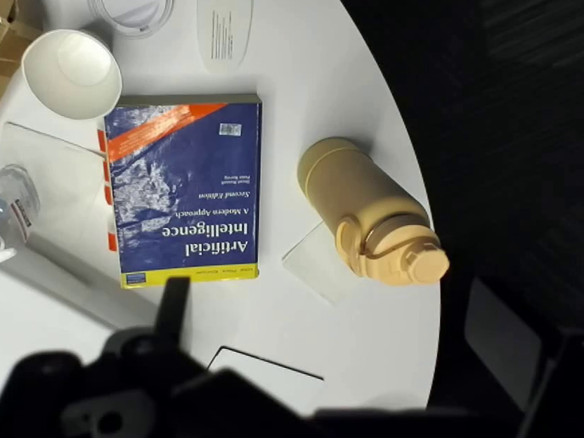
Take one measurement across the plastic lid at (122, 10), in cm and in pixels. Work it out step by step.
Actual size ≈ 8.5 cm
Opposite edges: (93, 10), (171, 10)
Apparent size = 171 - 93 = 78 px
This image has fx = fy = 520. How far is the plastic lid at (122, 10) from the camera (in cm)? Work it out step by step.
Depth = focal length · actual size / apparent size = 520 · 8.5 / 78 = 56.7 cm
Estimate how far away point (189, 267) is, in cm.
68.1
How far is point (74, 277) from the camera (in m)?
0.700
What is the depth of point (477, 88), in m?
1.455
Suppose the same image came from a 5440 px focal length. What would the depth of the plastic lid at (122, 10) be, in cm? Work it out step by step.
Depth = focal length · actual size / apparent size = 5440 · 8.5 / 78 = 592.8 cm
